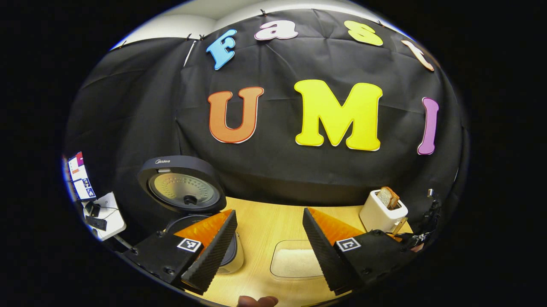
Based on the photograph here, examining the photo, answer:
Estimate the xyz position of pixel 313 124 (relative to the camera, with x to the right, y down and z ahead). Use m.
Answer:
(0.142, -0.124, 0.451)

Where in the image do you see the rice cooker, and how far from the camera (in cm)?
(188, 200), 28.7 cm

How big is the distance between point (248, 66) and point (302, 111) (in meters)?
0.364

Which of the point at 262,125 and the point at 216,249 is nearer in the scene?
the point at 216,249

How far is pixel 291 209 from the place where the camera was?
57.6 centimetres

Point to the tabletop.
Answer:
[265,221]

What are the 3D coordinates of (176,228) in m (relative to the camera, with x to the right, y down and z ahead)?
(-0.272, 0.235, 0.252)

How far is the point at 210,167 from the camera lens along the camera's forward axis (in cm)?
25.7

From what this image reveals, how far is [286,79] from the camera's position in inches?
17.28

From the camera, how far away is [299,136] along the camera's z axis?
48.5 cm

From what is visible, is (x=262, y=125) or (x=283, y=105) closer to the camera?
(x=283, y=105)

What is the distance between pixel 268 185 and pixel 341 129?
40.1 centimetres

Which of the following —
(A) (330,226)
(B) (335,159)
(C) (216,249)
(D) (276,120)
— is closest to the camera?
(C) (216,249)

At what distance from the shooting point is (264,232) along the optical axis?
42.9 centimetres

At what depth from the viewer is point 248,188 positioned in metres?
0.638

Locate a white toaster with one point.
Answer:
[382, 211]

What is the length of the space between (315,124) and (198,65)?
2.652 feet

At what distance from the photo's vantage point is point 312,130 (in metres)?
0.460

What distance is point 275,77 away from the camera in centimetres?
45.9

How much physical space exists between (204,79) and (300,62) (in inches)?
21.11
